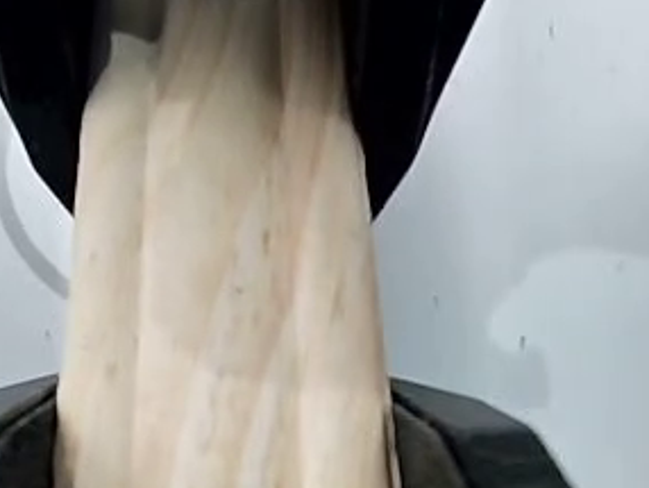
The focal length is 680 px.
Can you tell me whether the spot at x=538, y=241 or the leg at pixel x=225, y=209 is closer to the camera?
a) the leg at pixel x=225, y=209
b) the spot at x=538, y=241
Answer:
a
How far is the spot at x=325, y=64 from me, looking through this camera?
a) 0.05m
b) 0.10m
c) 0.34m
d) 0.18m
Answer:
b
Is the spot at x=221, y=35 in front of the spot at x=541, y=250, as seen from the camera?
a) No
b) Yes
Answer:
b
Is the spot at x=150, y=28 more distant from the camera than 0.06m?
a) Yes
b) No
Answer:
a
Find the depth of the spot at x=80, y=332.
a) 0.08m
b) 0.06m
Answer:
a
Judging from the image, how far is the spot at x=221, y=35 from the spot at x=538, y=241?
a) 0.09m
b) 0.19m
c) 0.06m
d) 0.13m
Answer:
d
